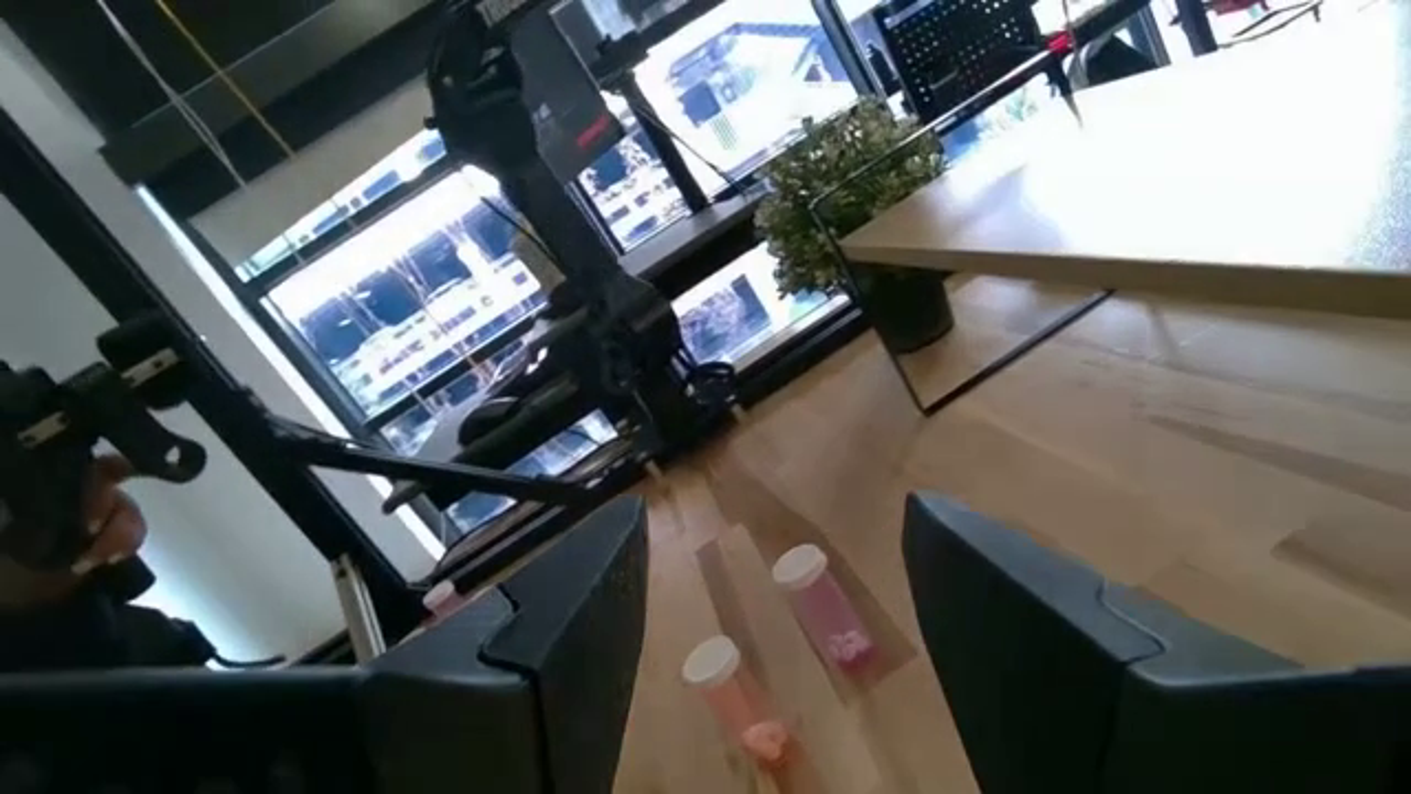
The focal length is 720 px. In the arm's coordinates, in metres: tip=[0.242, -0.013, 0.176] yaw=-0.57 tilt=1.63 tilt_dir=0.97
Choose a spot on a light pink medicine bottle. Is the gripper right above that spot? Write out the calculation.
Light pink medicine bottle: at (713, 671)
Spot straight below the gripper: below the picture
Gap right in the picture ≈ -0.092 m
Gap up in the picture ≈ 0.167 m
Picture right, in the arm's axes = (cos(yaw), sin(yaw)) = (cos(-0.57), sin(-0.57)) = (0.842, -0.540)
Picture up, in the arm's axes = (-sin(yaw), cos(yaw)) = (0.540, 0.842)
Move = gap right × picture right + gap up × picture up = -0.092 × (0.842, -0.540) + 0.167 × (0.540, 0.842) = (0.013, 0.190) m
Goal = tip + move = (0.242, -0.013) + (0.013, 0.190) = (0.255, 0.177) m
Length of the move = √(0.013² + 0.190²) = 0.190 m
Lined up (within 0.02 m)? 0.190 ≥ 0.02, so no
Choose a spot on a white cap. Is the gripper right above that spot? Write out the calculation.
White cap: at (801, 565)
Spot straight below the gripper: below the picture
Gap right in the picture ≈ -0.041 m
Gap up in the picture ≈ 0.211 m
Picture right, in the arm's axes = (cos(yaw), sin(yaw)) = (cos(-0.57), sin(-0.57)) = (0.842, -0.540)
Picture up, in the arm's axes = (-sin(yaw), cos(yaw)) = (0.540, 0.842)
Move = gap right × picture right + gap up × picture up = -0.041 × (0.842, -0.540) + 0.211 × (0.540, 0.842) = (0.079, 0.200) m
Goal = tip + move = (0.242, -0.013) + (0.079, 0.200) = (0.321, 0.187) m
Length of the move = √(0.079² + 0.200²) = 0.215 m
Lined up (within 0.02 m)? 0.215 ≥ 0.02, so no
